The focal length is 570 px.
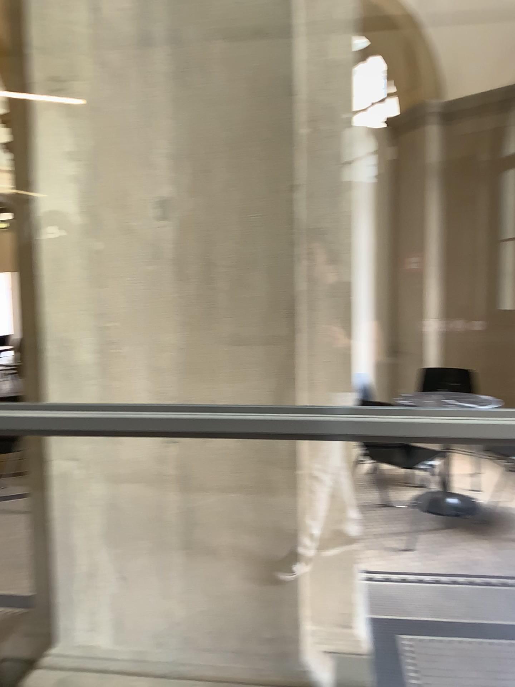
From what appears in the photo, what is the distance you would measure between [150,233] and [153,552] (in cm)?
103

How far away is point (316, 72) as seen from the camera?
1.84m

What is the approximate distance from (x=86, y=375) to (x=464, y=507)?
284 cm

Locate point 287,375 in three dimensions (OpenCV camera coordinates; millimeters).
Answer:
(88, 106, 1771)

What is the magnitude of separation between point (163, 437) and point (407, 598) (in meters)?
1.66

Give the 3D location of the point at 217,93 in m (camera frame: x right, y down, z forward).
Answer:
(-0.12, -0.74, 1.71)

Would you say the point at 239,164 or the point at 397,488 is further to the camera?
the point at 397,488

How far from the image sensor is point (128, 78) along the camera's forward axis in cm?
174

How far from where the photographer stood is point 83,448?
6.15ft

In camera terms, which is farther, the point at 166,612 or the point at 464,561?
the point at 464,561

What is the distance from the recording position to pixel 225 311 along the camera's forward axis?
5.81ft

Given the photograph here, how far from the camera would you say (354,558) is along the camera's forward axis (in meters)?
1.98

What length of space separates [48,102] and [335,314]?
113 centimetres

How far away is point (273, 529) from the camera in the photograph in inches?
71.2

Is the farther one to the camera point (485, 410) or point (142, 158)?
point (142, 158)

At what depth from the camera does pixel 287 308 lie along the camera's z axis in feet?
5.73

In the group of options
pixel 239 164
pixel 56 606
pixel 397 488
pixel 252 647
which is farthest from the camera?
pixel 397 488

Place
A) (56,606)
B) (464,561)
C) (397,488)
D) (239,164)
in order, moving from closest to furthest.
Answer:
(239,164) < (56,606) < (464,561) < (397,488)

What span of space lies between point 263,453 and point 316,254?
0.67 metres

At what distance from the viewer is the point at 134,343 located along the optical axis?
1.81 m

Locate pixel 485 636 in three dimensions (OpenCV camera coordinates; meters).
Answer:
(0.95, 1.24, 2.40)

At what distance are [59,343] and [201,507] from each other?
700 mm

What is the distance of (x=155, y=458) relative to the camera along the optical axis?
184cm
